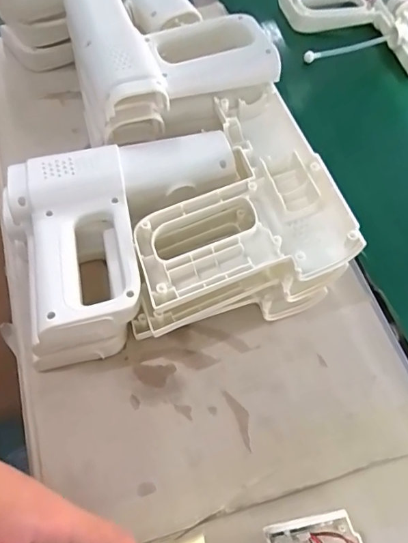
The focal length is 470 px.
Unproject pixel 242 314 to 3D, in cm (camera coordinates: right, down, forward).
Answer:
(3.7, 4.2, 45.5)

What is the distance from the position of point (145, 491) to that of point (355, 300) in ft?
0.855

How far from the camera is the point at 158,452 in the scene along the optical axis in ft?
1.283

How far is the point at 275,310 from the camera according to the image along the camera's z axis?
453mm

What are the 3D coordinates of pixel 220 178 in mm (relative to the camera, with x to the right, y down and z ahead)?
(15, -87, 448)

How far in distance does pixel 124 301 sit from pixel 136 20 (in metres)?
0.327

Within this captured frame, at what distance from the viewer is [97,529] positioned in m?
0.246

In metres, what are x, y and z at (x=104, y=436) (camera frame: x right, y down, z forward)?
(-0.085, 0.140, 0.393)

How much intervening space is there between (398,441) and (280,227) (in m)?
0.209

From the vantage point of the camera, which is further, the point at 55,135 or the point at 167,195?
the point at 55,135

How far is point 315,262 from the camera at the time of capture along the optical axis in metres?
0.408

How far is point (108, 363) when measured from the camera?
425 millimetres

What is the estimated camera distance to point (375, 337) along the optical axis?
0.450 meters

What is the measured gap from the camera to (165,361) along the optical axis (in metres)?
0.431

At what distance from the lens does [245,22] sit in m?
0.486

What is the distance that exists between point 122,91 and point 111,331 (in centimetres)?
21.9

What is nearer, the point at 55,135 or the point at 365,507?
the point at 365,507

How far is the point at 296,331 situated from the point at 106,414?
191 millimetres

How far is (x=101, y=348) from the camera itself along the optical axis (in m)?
0.413

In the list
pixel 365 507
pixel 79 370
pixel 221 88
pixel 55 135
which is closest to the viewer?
pixel 365 507

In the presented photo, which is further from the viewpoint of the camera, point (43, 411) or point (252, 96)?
point (252, 96)

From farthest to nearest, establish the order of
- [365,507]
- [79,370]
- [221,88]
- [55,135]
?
[55,135] > [221,88] > [79,370] > [365,507]

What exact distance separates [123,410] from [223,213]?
200 millimetres
